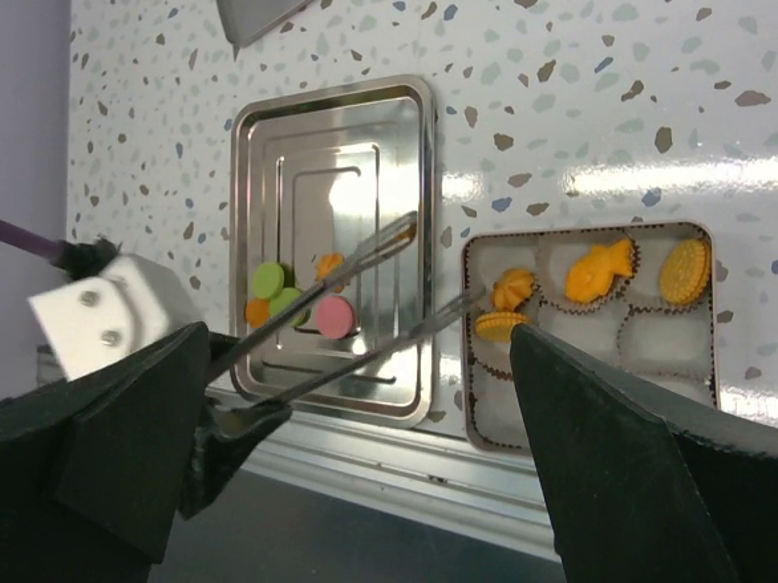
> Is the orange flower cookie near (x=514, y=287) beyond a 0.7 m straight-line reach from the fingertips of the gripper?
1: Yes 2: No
2
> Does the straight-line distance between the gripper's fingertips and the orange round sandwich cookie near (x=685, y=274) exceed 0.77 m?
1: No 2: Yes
1
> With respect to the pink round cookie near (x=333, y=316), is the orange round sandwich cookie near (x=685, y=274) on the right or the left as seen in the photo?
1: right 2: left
1
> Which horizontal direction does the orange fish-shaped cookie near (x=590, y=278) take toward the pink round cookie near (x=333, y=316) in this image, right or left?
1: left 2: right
1
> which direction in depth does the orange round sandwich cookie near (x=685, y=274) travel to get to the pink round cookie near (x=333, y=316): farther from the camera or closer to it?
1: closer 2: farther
2
